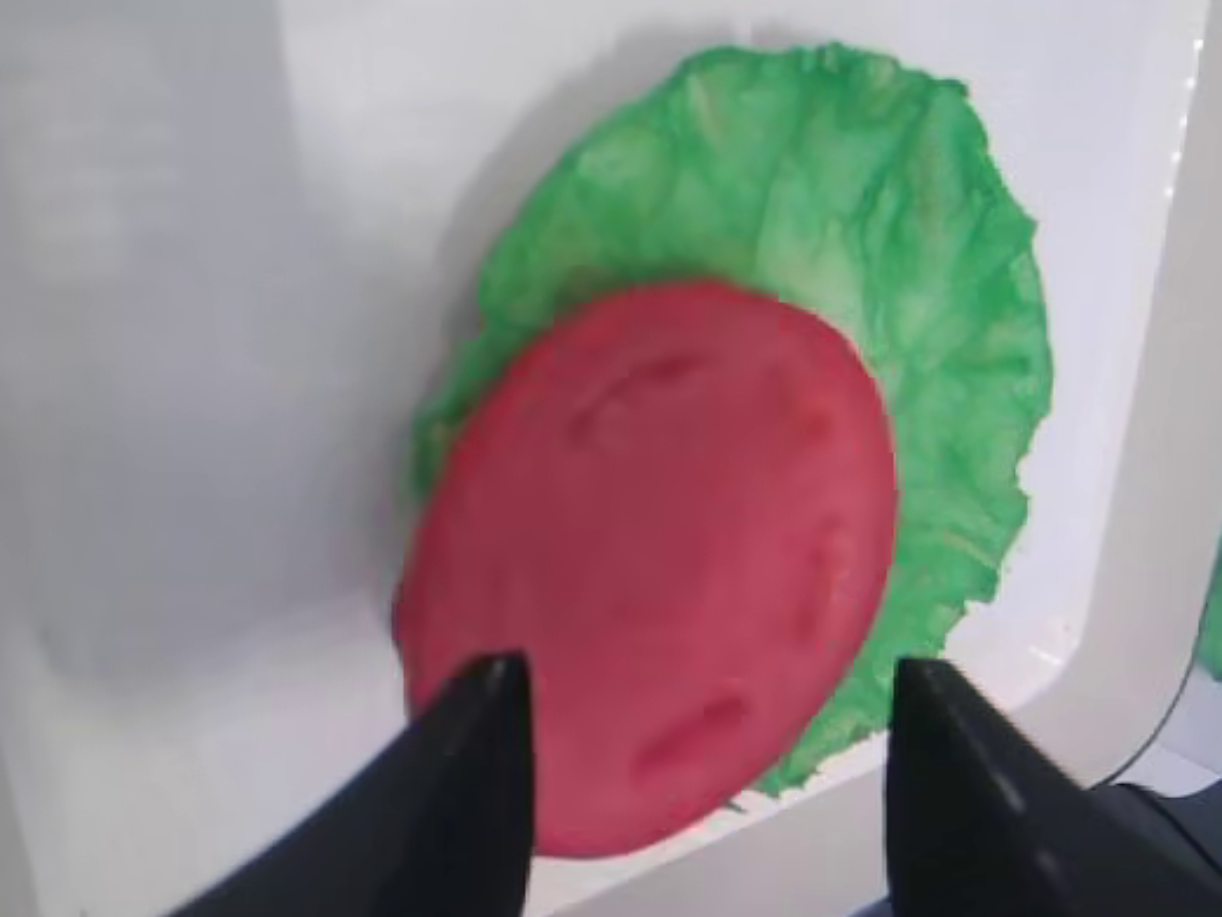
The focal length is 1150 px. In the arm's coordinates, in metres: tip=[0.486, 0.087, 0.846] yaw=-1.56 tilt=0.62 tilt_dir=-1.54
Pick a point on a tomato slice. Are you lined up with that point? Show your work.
Tomato slice: at (657, 559)
Where the gripper would land, going straight down: (585, 603)
Error right in the image ≈ 0.009 m
Error up in the image ≈ 0.004 m
Image right, in the arm's axes = (cos(yaw), sin(yaw)) = (cos(-1.56), sin(-1.56)) = (0.011, -1.000)
Image up, in the arm's axes = (-sin(yaw), cos(yaw)) = (1.000, 0.011)
Move = error right · image right + error up · image up = 0.009 · (0.011, -1.000) + 0.004 · (1.000, 0.011) = (0.004, -0.009) m
New position = tip + move = (0.486, 0.087) + (0.004, -0.009) = (0.490, 0.078) m
Distance to move = √(0.004² + (-0.009)²) = 0.010 m
Lined up (within 0.02 m)? 0.010 < 0.02, so yes
